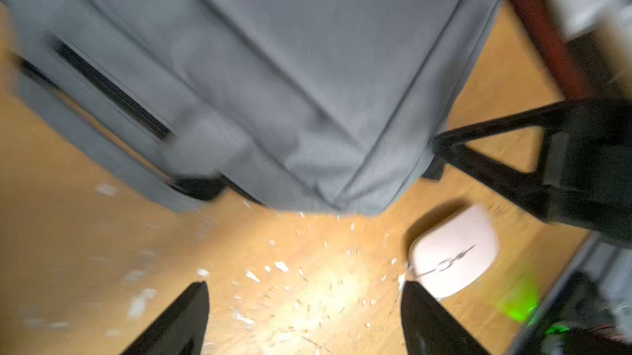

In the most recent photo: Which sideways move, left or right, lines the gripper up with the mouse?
Right
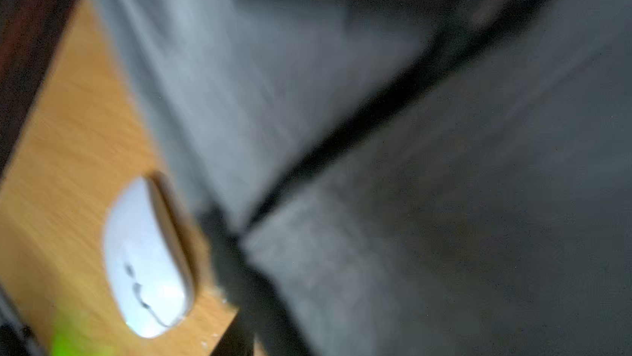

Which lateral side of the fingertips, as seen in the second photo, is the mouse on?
Left
